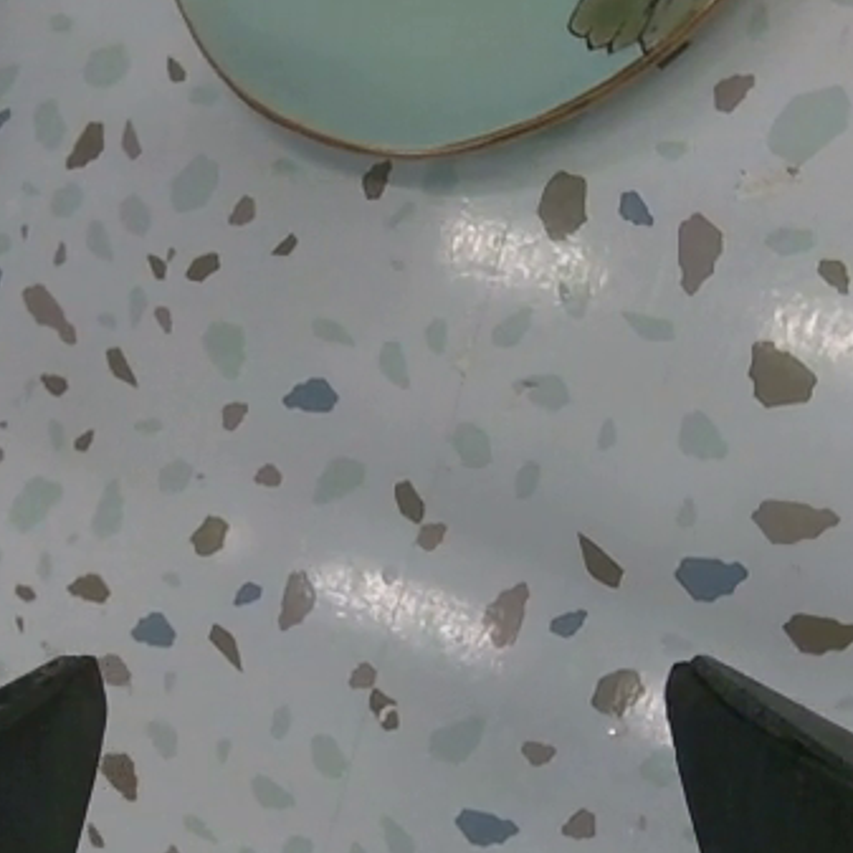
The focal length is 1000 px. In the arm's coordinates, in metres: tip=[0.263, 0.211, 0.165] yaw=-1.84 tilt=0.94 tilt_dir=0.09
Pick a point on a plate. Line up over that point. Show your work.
Plate: at (378, 44)
Going straight down, the gripper lands at: (615, 612)
Error right in the picture ≈ -0.069 m
Error up in the picture ≈ 0.172 m
Picture right, in the arm's axes = (cos(yaw), sin(yaw)) = (cos(-1.84), sin(-1.84)) = (-0.266, -0.964)
Picture up, in the arm's axes = (-sin(yaw), cos(yaw)) = (0.964, -0.266)
Move = error right · picture right + error up · picture up = -0.069 · (-0.266, -0.964) + 0.172 · (0.964, -0.266) = (0.184, 0.021) m
Target = tip + move = (0.263, 0.211) + (0.184, 0.021) = (0.447, 0.232) m
Length of the move = √(0.184² + 0.021²) = 0.185 m
Lined up to begin with (within 0.02 m)? 0.185 ≥ 0.02, so no
